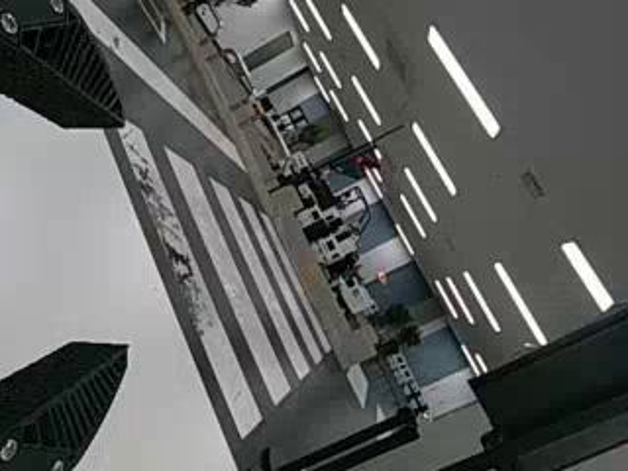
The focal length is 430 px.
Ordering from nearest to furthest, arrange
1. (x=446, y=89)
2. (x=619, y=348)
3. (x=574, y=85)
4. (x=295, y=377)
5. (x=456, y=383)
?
(x=619, y=348) → (x=574, y=85) → (x=295, y=377) → (x=446, y=89) → (x=456, y=383)

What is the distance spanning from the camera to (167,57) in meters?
5.311

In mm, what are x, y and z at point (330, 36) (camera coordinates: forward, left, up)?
(9396, -351, 4397)

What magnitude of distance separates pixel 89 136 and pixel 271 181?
22.883ft

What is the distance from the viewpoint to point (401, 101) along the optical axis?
6803 mm

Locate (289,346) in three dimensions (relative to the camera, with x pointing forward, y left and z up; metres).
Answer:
(4.211, 0.250, -1.096)

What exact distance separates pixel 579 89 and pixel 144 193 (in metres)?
2.818

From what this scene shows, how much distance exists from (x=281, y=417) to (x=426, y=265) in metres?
10.772

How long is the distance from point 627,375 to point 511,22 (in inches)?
103.40

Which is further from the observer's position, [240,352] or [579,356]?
[240,352]

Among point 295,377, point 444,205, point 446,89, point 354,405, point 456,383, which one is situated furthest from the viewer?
point 456,383

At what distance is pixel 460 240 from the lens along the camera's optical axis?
303.82 inches

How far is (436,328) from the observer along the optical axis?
14714mm

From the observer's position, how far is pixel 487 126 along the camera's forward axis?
13.825ft

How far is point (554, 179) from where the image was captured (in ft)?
11.819

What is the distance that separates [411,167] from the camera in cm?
856.9

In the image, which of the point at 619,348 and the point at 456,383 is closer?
the point at 619,348

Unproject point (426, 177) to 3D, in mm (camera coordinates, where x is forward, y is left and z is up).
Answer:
(7662, -1965, 1022)

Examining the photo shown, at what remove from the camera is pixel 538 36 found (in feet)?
9.418

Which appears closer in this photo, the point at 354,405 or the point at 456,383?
the point at 354,405

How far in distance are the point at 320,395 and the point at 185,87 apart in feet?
13.603

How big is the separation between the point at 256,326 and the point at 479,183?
11.047 feet

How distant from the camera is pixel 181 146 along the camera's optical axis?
158.03 inches
